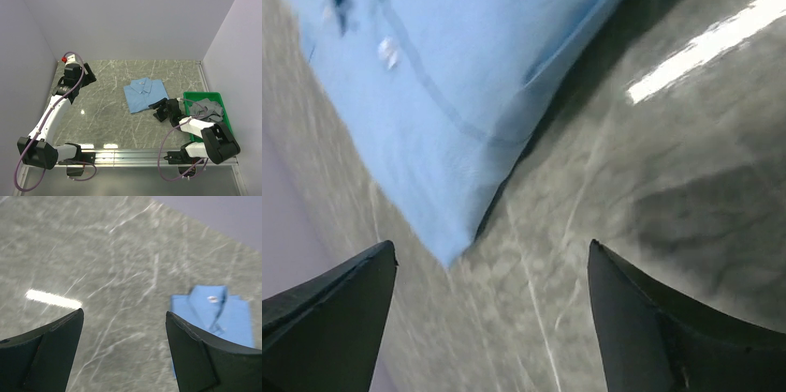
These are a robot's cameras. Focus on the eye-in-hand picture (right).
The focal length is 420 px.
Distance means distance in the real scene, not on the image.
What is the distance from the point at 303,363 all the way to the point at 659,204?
0.110m

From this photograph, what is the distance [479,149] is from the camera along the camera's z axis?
164 millimetres

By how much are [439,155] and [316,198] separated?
52.1 cm

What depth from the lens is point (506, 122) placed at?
147mm

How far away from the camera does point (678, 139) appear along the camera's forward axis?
12.5 centimetres

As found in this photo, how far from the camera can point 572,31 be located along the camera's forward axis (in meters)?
0.116

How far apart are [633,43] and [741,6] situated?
31 millimetres

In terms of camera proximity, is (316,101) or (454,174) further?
(316,101)

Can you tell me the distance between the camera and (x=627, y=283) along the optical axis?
0.105 metres

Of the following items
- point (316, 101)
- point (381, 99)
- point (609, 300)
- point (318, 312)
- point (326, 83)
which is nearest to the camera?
point (318, 312)

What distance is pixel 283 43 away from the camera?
43.8 centimetres

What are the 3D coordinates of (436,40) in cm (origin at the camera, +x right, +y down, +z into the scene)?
(-3.1, -5.5, 14.7)

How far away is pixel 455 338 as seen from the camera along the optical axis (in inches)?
14.10

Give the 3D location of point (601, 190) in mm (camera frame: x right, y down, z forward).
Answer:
(28, -2, 157)

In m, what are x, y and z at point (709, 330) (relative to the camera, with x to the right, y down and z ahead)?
(0.033, 0.024, 0.075)

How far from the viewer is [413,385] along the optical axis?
1.968 ft

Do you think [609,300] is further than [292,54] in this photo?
No

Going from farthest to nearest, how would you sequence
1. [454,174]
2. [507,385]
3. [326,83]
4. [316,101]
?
[316,101]
[507,385]
[326,83]
[454,174]

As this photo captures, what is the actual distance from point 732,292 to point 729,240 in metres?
0.018

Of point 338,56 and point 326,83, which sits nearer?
point 338,56

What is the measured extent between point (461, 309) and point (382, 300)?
192 mm

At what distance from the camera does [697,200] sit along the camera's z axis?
0.128 m

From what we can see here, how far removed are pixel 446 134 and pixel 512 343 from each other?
15.7cm
